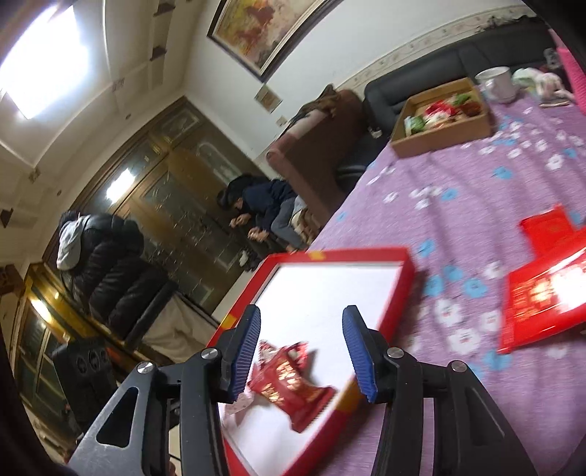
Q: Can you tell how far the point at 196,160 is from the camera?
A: 2.728 metres
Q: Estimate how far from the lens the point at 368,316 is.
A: 0.198 metres
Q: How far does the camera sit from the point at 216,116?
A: 2.720 metres
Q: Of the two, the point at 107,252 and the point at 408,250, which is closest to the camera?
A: The point at 408,250
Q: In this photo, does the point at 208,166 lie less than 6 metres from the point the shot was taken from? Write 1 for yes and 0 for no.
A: 1
